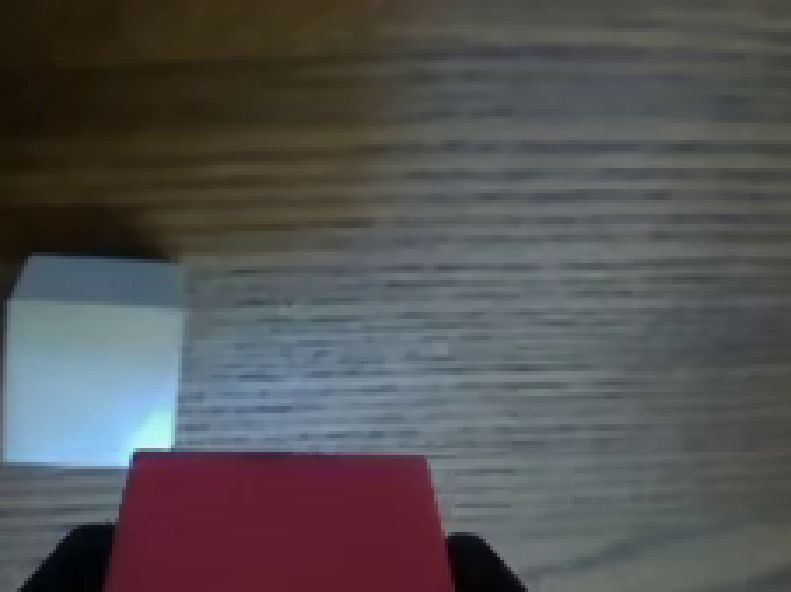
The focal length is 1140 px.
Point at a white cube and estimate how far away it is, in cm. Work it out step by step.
Pixel: (92, 362)
Opposite edges: (89, 467), (98, 257)
Size in pixels = √((98 − 89)² + (467 − 257)²) = 210 px
Actual size ≈ 3.3 cm
Distance from the camera = focal length × actual size / size in pixels = 1140 × 3.3 / 210 = 17.9 cm
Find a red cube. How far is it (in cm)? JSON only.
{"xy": [271, 548], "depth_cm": 8.5}
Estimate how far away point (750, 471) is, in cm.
20.9
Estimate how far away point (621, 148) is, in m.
0.20
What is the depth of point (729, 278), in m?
0.20
